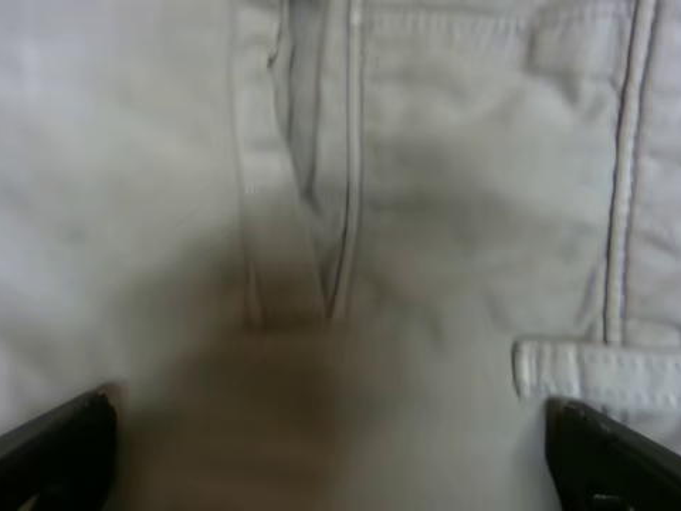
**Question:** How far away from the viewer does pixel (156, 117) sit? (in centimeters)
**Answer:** Roughly 11.1 cm.

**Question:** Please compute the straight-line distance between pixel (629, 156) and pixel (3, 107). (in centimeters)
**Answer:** Approximately 14.2 cm.

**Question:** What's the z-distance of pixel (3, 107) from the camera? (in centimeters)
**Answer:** 11.2 cm from the camera.

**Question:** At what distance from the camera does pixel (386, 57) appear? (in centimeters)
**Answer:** Close to 9.9 cm.

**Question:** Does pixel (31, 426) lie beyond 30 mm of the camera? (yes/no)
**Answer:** yes

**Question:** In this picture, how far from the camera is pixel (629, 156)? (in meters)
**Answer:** I'd say 0.090 m.

